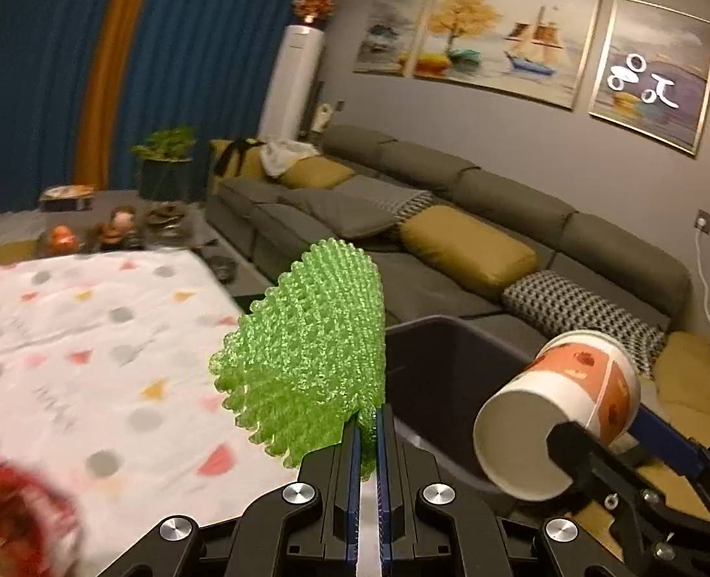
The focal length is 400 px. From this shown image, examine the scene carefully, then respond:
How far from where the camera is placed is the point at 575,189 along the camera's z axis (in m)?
1.77

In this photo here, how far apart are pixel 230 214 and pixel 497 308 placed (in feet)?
5.66

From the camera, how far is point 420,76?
8.104 ft

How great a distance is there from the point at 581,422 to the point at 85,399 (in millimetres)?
381

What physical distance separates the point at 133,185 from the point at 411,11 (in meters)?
2.57

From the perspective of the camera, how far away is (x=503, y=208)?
1.88 metres

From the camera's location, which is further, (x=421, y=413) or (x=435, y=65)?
(x=435, y=65)

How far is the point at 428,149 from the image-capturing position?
233.3 cm

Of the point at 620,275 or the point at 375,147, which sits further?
the point at 375,147

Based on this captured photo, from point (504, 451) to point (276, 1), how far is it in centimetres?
382.6

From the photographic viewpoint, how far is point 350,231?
1.87 m

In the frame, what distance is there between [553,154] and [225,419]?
210.1cm

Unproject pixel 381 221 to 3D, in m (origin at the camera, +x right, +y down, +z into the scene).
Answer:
(0.130, -0.340, 1.967)

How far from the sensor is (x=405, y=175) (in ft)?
7.69

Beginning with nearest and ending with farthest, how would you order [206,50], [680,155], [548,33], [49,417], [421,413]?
1. [49,417]
2. [421,413]
3. [680,155]
4. [548,33]
5. [206,50]

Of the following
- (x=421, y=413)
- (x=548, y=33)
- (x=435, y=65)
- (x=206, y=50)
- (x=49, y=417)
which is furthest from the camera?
(x=206, y=50)

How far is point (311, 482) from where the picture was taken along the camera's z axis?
0.272 ft

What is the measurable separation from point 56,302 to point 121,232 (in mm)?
854

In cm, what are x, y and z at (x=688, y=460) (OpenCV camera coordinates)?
(17.5, 8.6, 13.6)

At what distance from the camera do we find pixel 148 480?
24.7 cm

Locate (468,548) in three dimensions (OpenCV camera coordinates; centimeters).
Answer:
(2.0, 4.6, 5.6)

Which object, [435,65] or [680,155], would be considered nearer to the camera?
[680,155]

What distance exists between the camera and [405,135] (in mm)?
2624
